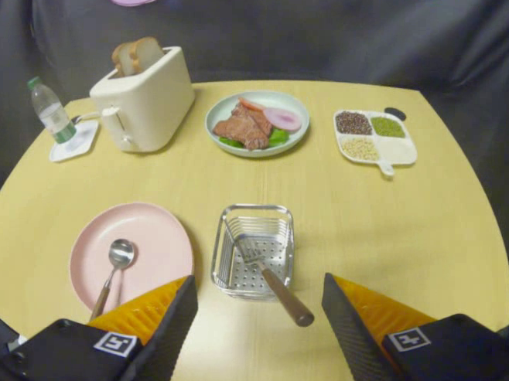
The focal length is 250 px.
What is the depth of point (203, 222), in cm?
37.0
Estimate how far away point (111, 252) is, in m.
0.316
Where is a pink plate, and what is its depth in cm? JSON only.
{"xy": [141, 223], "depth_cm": 36.2}
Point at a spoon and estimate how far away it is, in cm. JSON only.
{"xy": [121, 248], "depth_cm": 32.1}
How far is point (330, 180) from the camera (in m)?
0.407
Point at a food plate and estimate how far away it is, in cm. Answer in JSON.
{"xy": [275, 100], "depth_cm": 54.3}
